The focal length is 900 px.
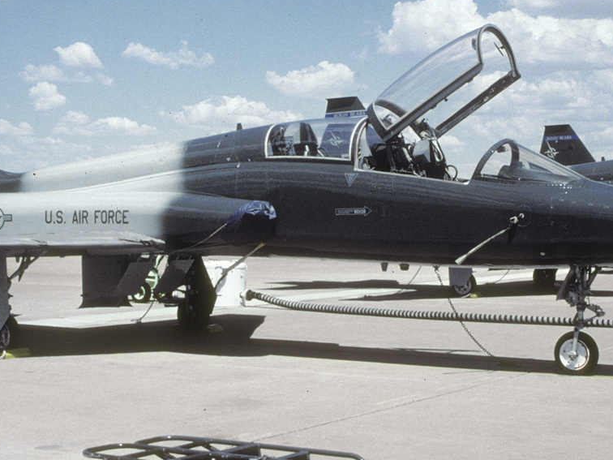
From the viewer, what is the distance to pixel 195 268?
1286 centimetres

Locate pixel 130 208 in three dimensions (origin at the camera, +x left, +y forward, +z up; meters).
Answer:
(2.23, 11.31, 0.28)

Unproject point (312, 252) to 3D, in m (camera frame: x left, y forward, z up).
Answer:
(-0.07, 10.72, -0.27)

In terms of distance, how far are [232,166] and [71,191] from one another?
2.67 m

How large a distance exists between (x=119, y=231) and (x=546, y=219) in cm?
525

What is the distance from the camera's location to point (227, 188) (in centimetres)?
1116

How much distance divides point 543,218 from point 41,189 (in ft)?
25.1

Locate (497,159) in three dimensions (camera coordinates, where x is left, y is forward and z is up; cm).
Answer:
(-208, 979, 77)

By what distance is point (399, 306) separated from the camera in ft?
55.7

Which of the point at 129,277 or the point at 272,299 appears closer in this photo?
the point at 129,277

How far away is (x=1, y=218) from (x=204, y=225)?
3.18m

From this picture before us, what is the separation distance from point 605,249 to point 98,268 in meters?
6.63

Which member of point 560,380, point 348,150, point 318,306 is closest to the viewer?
point 560,380

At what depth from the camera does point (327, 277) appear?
2601 cm

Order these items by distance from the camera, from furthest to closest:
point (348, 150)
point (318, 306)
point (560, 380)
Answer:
point (318, 306), point (348, 150), point (560, 380)

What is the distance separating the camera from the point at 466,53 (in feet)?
32.8

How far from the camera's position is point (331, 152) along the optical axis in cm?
1064

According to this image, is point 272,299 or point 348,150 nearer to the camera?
point 348,150

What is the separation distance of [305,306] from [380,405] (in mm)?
6206

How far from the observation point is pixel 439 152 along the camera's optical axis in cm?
1042

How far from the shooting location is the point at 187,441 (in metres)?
5.58

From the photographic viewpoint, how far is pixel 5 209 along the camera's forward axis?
12.0m

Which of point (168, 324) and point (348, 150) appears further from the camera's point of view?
point (168, 324)
